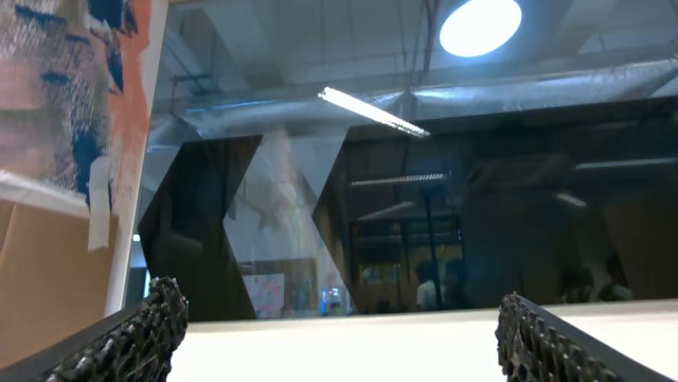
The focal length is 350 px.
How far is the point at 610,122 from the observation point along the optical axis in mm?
753

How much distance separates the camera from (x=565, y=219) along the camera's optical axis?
2.366 ft

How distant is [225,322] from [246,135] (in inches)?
16.57

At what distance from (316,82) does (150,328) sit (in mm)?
828

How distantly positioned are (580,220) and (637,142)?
0.218 metres

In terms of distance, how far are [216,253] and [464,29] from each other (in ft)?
2.455

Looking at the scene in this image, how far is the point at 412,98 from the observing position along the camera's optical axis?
2.712 ft

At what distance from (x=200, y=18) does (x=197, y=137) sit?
339 mm

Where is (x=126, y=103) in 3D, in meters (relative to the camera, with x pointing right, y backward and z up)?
(-0.474, -0.752, 0.194)

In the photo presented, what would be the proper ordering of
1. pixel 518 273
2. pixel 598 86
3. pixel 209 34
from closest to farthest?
pixel 518 273
pixel 598 86
pixel 209 34

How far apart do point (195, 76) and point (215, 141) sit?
193 mm

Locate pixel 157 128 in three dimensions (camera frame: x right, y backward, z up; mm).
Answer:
(-453, -841, 154)

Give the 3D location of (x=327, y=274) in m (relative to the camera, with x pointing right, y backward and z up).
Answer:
(-0.029, -0.719, -0.172)

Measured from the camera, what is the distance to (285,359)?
634mm

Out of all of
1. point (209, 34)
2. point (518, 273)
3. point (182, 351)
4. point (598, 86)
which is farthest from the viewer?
point (209, 34)

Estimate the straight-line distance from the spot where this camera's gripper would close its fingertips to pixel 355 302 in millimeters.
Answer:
633

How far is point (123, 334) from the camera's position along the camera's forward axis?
76 millimetres

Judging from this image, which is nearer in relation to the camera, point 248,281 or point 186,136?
point 248,281

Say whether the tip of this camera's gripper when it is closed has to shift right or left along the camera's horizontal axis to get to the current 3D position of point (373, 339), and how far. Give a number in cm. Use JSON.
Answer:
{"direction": "right", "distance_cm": 5.9}

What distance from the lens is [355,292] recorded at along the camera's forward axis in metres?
0.705

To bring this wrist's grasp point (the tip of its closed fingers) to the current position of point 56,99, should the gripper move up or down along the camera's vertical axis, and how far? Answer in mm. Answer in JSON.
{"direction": "up", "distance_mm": 191}

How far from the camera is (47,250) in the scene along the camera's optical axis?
543 mm

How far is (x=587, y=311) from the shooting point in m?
0.639

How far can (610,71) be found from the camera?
0.751 meters

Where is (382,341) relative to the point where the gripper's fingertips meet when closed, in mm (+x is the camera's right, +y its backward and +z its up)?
(77, -536, -241)

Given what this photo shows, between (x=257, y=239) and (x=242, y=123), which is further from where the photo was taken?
(x=242, y=123)
